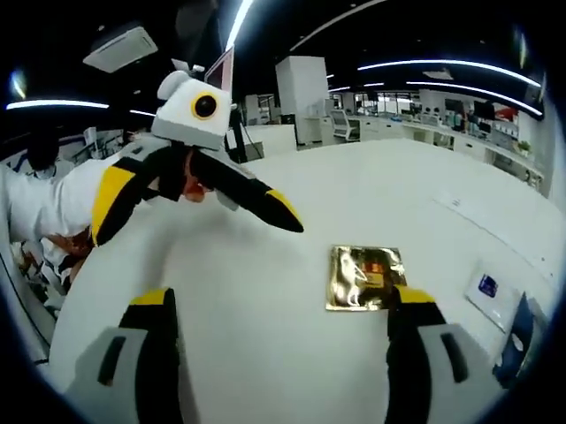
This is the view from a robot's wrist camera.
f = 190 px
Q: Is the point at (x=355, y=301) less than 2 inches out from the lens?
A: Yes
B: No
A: B
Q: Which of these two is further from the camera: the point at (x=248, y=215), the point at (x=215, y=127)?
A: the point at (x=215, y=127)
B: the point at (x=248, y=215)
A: B
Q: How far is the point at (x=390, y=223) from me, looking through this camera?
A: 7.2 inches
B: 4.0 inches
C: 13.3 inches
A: A
